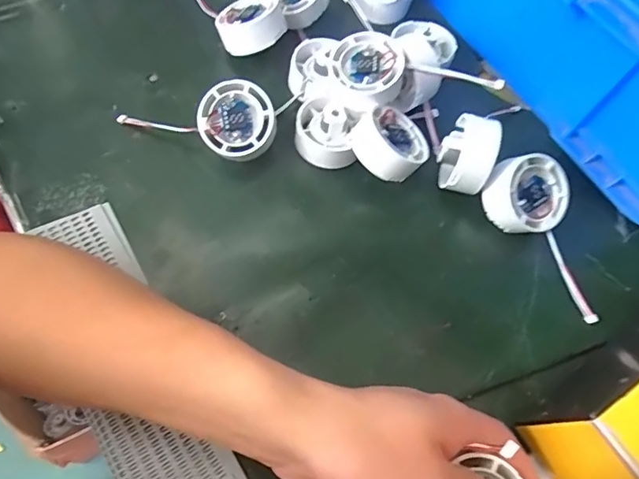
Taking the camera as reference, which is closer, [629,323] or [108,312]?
[108,312]

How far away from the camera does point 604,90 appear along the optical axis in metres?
0.36

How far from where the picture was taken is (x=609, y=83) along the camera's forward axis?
13.95 inches

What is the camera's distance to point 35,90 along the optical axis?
1.107 ft

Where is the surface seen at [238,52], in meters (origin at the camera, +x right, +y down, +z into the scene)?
(-0.067, -0.153, 0.389)

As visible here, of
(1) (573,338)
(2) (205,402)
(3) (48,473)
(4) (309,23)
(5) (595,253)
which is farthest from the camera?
(3) (48,473)

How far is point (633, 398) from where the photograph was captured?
0.24 metres

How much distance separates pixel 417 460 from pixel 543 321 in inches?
6.88

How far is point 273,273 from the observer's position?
1.075 feet

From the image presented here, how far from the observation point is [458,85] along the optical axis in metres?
0.40

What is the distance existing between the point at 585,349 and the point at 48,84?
0.42 metres

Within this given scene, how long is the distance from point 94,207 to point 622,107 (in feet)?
1.24

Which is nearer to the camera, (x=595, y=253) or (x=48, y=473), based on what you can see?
(x=595, y=253)

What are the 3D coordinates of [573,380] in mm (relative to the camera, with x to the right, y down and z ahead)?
(161, 90, 323)

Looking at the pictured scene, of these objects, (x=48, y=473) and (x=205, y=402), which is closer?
(x=205, y=402)

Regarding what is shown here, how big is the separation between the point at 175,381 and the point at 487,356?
7.96 inches

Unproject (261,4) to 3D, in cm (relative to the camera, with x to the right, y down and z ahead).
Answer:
(-4.8, -19.1, 38.8)

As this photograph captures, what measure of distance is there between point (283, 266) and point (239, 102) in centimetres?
12.1

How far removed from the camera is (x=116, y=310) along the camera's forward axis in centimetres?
23.3

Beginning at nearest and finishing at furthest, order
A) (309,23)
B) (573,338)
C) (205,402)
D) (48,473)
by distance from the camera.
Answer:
1. (205,402)
2. (573,338)
3. (309,23)
4. (48,473)

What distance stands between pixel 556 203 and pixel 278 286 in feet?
0.68

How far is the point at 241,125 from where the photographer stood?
1.122 ft

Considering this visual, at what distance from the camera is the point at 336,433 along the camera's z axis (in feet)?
0.70
